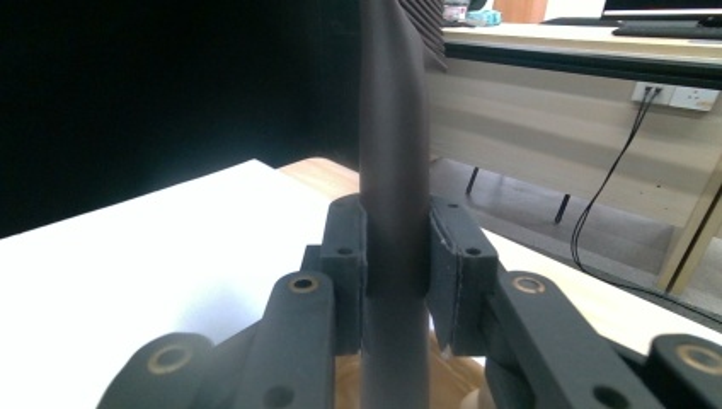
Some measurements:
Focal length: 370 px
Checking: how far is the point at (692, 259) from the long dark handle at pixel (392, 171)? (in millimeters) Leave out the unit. 1441
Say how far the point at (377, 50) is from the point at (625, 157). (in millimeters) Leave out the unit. 1301
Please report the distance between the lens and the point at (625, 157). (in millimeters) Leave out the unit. 1112
